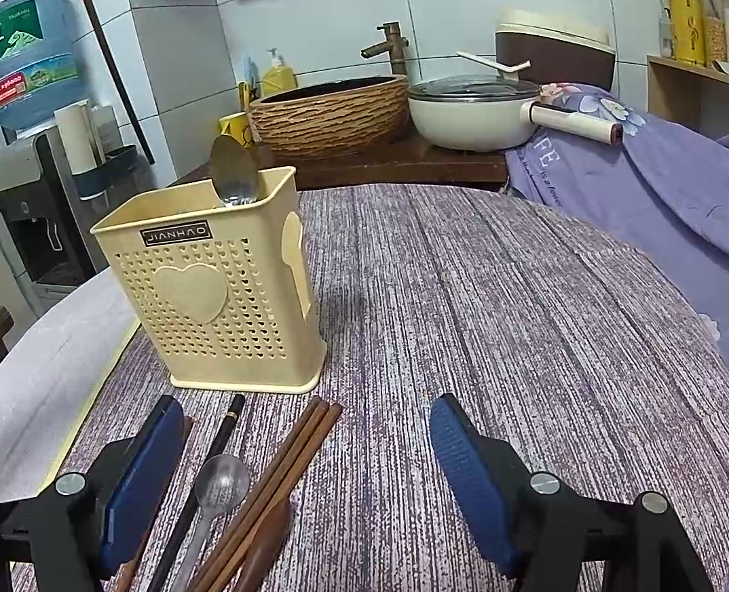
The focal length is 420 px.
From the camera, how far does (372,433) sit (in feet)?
0.886

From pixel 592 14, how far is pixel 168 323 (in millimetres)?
1242

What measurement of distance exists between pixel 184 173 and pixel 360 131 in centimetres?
50.4

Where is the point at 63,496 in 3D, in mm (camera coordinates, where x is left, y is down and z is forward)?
(58, 41, 60)

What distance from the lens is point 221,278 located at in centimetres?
25.4

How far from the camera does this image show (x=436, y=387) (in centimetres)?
29.7

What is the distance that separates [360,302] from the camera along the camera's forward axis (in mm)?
401

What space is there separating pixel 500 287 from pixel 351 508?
252 millimetres

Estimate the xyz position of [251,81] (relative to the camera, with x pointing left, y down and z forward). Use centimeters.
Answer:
(33.7, -67.6, 115.5)

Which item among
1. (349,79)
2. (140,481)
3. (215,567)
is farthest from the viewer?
(349,79)

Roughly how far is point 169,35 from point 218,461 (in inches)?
43.41

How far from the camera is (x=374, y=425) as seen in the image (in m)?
0.276

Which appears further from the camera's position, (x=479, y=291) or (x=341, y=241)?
(x=341, y=241)

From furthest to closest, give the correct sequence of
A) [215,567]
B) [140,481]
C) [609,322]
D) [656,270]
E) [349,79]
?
[349,79], [656,270], [609,322], [215,567], [140,481]

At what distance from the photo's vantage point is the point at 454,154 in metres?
0.784

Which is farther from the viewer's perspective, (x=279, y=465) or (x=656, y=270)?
(x=656, y=270)

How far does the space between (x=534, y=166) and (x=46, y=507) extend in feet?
2.637

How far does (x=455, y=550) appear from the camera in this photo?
0.629 feet

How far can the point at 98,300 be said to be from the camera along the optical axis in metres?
0.473

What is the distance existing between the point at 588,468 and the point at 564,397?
60 mm

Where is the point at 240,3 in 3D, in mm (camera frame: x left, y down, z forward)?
(352, -914, 1025)

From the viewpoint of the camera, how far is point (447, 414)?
0.358ft

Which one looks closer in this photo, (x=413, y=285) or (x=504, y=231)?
(x=413, y=285)
